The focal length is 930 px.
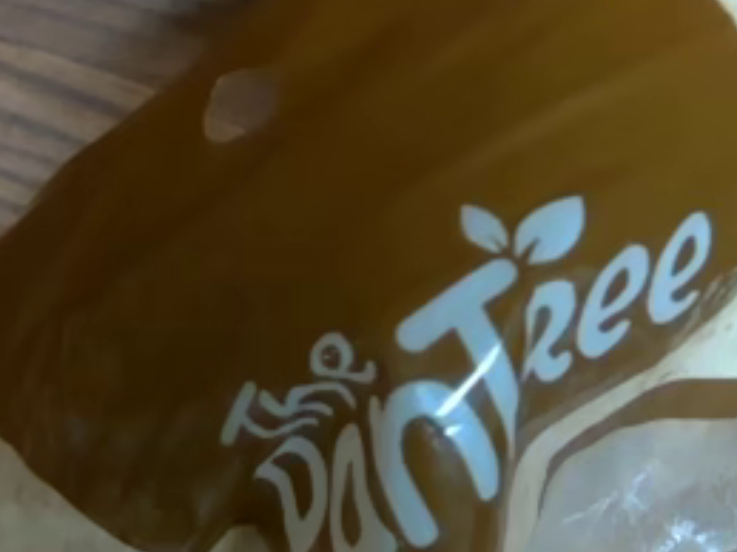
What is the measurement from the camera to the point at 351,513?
0.075 metres

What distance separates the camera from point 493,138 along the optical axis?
80mm

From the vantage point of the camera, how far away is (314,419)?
3.11 inches

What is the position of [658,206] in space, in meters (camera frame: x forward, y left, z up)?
(0.084, -0.026, 0.006)

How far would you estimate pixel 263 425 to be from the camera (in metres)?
0.084

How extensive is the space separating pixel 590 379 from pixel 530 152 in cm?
2.2

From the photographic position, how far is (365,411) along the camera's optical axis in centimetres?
7.5

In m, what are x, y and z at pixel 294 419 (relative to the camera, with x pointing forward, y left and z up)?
(0.081, 0.006, -0.013)

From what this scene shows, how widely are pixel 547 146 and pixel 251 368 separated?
0.108 feet

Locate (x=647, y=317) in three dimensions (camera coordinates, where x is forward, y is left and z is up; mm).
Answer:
(86, -26, -4)

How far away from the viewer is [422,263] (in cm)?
7.7

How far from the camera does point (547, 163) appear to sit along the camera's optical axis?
0.080 meters

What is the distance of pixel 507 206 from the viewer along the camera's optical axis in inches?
3.09

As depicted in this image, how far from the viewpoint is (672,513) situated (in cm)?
10.9
